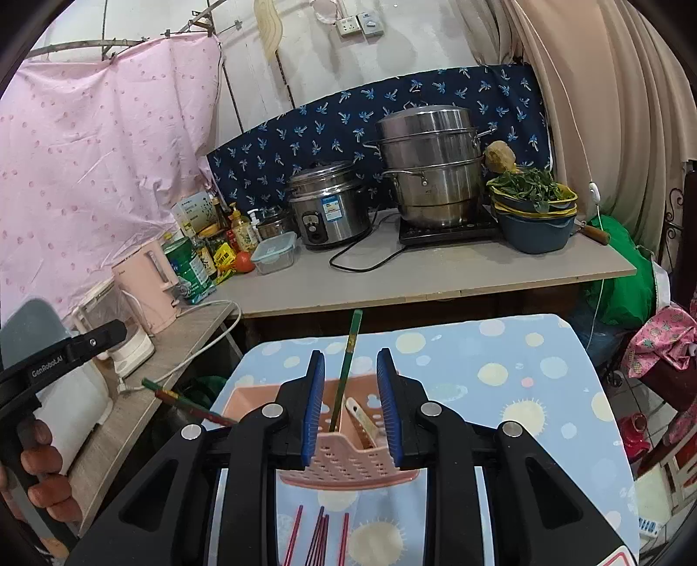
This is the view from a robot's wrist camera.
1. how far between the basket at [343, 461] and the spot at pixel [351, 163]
About 82.1 cm apart.
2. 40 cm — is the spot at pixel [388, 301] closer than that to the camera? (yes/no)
no
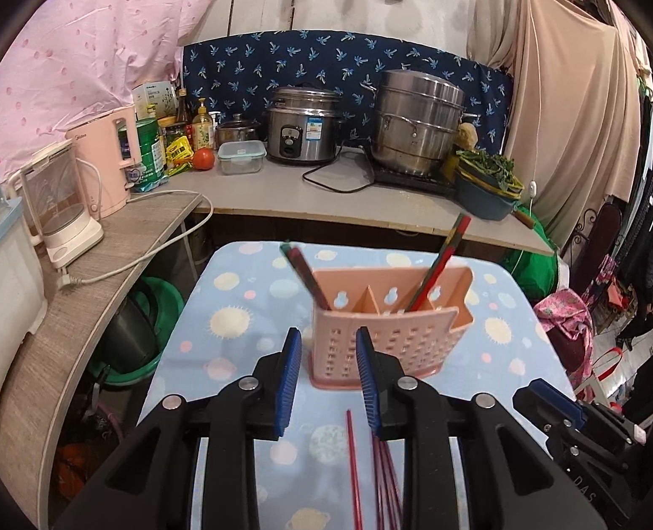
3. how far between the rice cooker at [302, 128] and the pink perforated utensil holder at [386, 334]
About 69.5 cm apart.
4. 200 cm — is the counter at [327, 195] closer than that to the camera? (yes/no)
yes
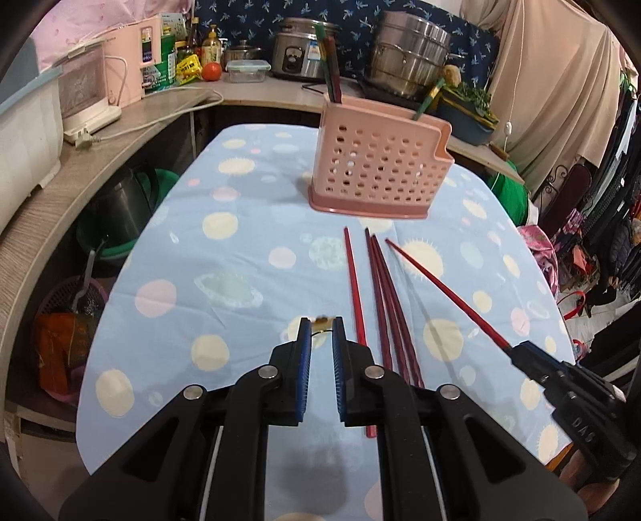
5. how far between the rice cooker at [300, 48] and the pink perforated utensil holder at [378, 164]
About 70.2 cm apart.
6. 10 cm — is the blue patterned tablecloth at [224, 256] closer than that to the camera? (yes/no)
no
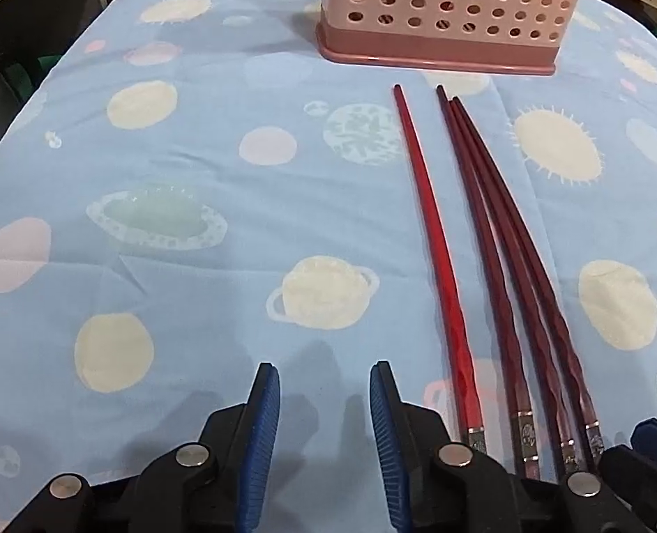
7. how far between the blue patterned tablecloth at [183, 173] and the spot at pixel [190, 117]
About 4.5 cm apart.
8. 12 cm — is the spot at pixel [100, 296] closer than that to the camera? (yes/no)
no
